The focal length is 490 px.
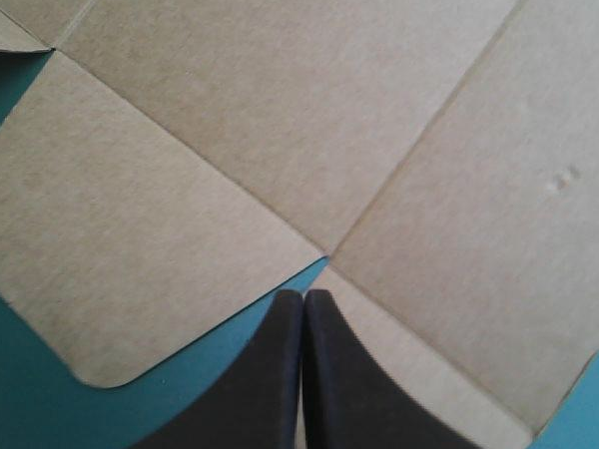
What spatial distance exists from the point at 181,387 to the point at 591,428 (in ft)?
0.515

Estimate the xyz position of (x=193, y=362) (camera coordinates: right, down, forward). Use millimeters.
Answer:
(-43, 55, 203)

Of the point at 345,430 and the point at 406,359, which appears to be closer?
the point at 345,430

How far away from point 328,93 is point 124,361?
0.148 m

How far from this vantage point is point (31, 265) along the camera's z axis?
21.6cm

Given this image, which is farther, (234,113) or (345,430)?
(234,113)

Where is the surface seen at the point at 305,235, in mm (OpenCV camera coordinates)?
(3, 5, 211)

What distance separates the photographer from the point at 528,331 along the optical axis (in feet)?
0.665

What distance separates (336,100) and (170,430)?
0.189m

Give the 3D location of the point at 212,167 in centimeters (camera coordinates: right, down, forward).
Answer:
(-4.0, -2.7, 22.6)

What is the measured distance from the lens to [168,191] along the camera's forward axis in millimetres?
223

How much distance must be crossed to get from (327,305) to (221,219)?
11.7 centimetres

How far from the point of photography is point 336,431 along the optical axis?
67 mm

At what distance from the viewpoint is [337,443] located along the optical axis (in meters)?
0.063

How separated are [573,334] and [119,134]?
217 millimetres

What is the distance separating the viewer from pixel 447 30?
0.250 m

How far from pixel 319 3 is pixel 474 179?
119 millimetres

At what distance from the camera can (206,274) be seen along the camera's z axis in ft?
0.685

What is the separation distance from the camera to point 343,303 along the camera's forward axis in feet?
0.676

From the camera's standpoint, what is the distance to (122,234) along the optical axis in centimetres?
21.9

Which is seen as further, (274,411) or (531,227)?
(531,227)
